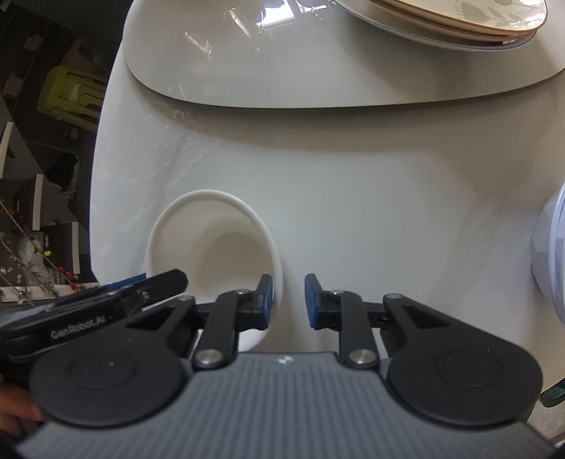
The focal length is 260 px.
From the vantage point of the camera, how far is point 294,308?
0.669 ft

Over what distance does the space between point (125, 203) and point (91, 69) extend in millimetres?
1685

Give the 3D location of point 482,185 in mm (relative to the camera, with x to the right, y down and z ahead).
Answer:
(150, -26, 158)

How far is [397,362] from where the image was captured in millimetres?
51

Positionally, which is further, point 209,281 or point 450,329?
point 209,281

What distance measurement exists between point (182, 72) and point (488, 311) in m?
0.376

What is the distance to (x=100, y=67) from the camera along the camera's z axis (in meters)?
1.199

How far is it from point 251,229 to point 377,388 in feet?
0.474

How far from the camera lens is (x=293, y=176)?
0.689 feet

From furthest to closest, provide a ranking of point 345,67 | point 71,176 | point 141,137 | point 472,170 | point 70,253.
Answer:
point 71,176 > point 70,253 > point 141,137 > point 345,67 > point 472,170

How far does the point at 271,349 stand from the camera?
0.682 feet

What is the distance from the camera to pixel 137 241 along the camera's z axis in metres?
0.278

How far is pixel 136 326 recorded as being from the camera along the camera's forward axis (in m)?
0.069

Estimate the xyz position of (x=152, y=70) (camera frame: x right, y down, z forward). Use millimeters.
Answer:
(-174, -194, 266)

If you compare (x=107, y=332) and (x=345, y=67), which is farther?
(x=345, y=67)

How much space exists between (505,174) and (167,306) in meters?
0.234

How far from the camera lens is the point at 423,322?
0.074 m

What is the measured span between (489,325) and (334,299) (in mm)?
159

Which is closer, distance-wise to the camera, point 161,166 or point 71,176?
point 161,166

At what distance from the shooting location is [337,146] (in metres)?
0.197

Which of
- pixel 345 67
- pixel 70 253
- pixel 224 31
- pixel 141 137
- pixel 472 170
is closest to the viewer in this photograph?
pixel 472 170

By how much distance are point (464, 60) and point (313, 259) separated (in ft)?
0.681

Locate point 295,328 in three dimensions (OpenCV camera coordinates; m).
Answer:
(0.007, 0.090, 0.203)
